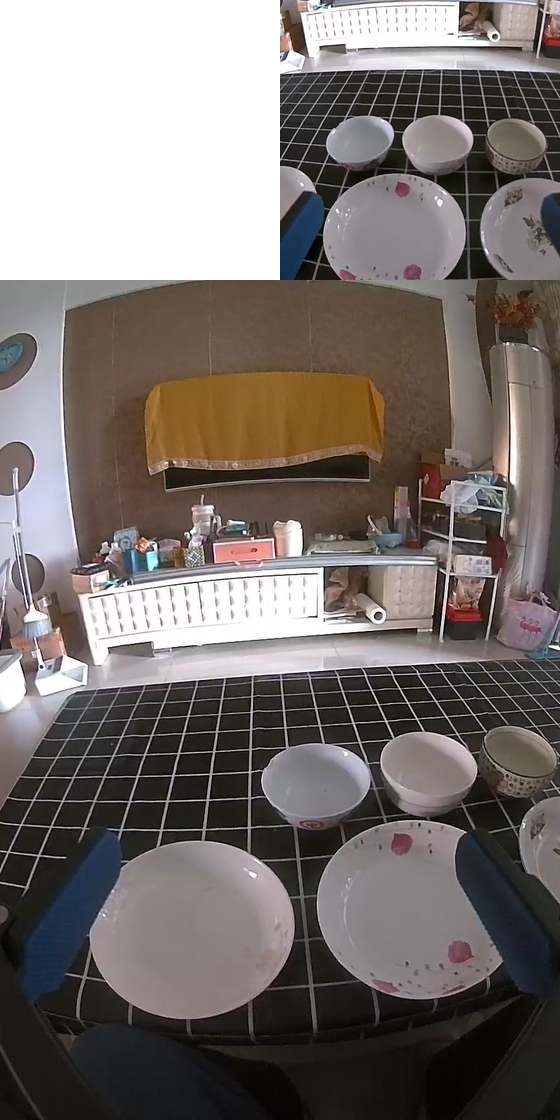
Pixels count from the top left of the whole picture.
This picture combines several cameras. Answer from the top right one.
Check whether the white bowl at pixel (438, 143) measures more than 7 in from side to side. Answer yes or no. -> no
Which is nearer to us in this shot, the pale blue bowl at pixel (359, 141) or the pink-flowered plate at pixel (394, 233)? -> pink-flowered plate
